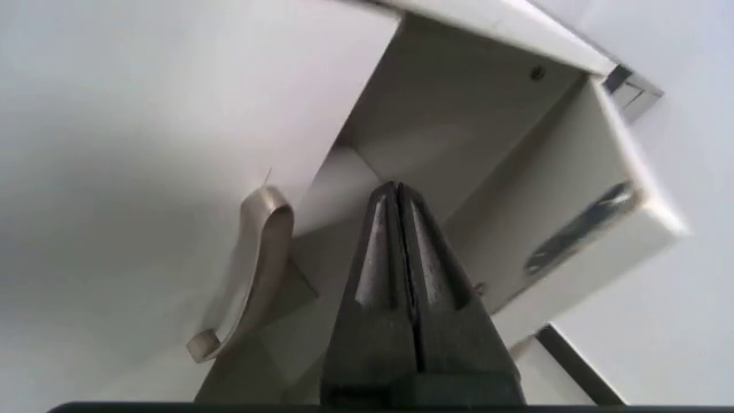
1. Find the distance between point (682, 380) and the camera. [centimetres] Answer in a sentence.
From where the picture was taken, point (682, 380) is about 78.1cm away.
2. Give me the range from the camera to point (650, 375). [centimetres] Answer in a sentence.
The distance between the lens and point (650, 375) is 82.2cm.
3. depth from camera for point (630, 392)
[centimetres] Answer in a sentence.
The picture puts point (630, 392) at a depth of 86.8cm.
